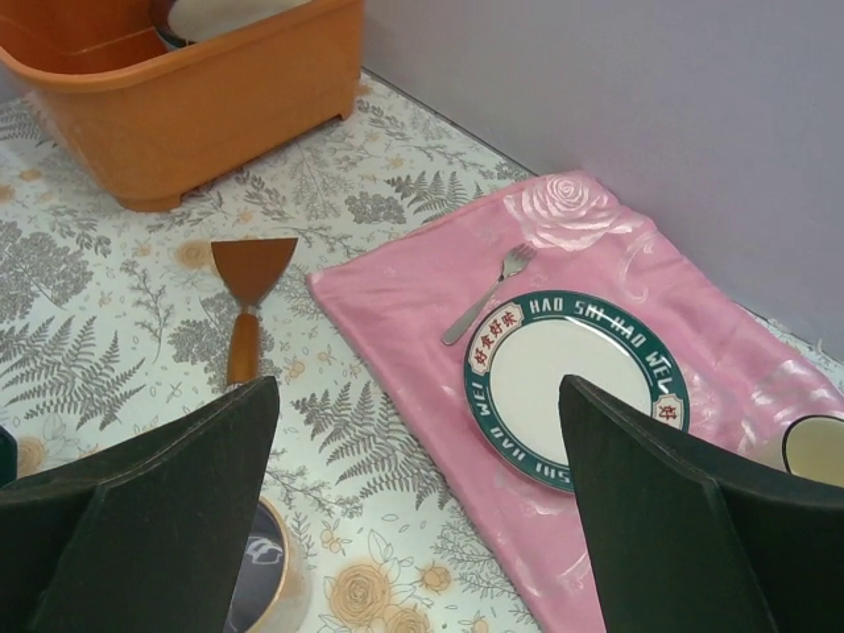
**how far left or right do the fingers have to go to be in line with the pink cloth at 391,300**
Estimate: 3.1 cm left.

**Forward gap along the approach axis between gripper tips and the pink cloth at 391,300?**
About 26.2 cm.

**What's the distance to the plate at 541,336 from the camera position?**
The depth is 49.4 cm.

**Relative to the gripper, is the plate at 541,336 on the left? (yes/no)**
no

